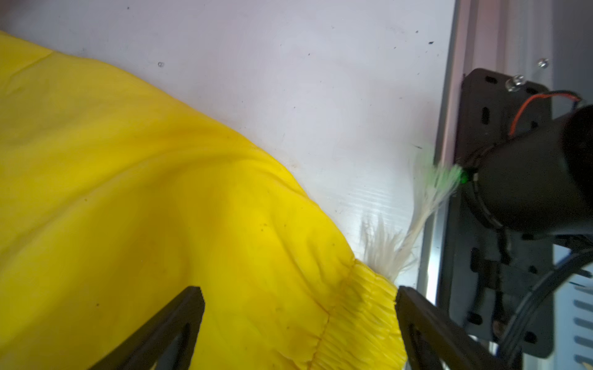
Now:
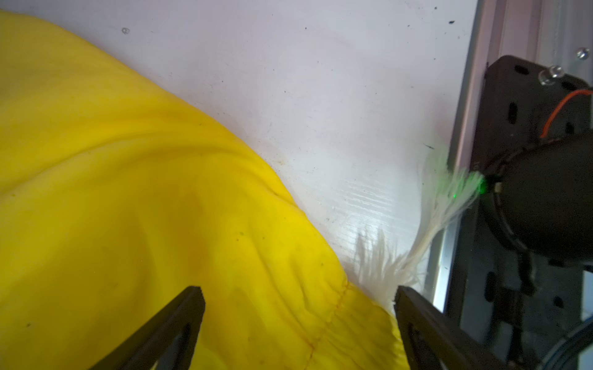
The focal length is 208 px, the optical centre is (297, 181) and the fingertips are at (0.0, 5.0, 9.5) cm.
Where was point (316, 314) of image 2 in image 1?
[331, 285]
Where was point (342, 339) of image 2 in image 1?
[354, 304]
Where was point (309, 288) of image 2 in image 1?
[324, 263]
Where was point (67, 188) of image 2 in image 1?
[124, 194]
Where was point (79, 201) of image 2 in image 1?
[133, 204]
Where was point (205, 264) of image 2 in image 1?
[237, 250]
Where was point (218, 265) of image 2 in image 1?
[248, 250]
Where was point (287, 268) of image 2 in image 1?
[305, 248]
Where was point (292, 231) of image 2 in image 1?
[308, 218]
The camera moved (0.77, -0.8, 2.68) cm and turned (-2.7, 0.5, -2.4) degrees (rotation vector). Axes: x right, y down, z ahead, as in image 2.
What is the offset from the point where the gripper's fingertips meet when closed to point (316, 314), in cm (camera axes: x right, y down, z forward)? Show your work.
Same point in image 1: (331, 285)
Lens distortion: small
Without the rotation = (331, 285) rotated by (2.7, -0.5, 2.4) degrees = (324, 274)
Parallax in y = 274 - 314 = -40 px
Pixels from centre = 274 - 181 = 93 px
Depth = (focal length * move down - pixels from centre * move ahead) / parallax = (208 * (-0.8) - 93 * 2.68) / (-40) = (-166.4 - 249.24) / (-40) = -415.64 / (-40) = 10.4 cm
Right of the camera ≈ 1.0 cm
Down from the camera ≈ 6.3 cm
From the fingertips = (right, down, depth) - fingertips = (1.0, 6.3, 10.4) - (0.0, 5.0, 9.5) = (1.0, 1.3, 0.9) cm
If I closed now, would that point be between the fingertips? maybe
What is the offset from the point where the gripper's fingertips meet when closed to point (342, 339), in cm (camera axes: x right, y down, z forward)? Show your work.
Same point in image 1: (354, 304)
Lens distortion: small
Without the rotation = (354, 304) rotated by (2.7, -0.5, 2.4) degrees = (346, 293)
Parallax in y = 293 - 339 = -46 px
Pixels from centre = 293 - 181 = 112 px
Depth = (focal length * move down - pixels from centre * move ahead) / parallax = (208 * (-0.8) - 112 * 2.68) / (-46) = (-166.4 - 300.16) / (-46) = -466.56 / (-46) = 10.1 cm
Right of the camera ≈ 2.2 cm
Down from the camera ≈ 7.2 cm
From the fingertips = (right, down, depth) - fingertips = (2.2, 7.2, 10.1) - (0.0, 5.0, 9.5) = (2.2, 2.2, 0.6) cm
If I closed now, would that point be between the fingertips? no
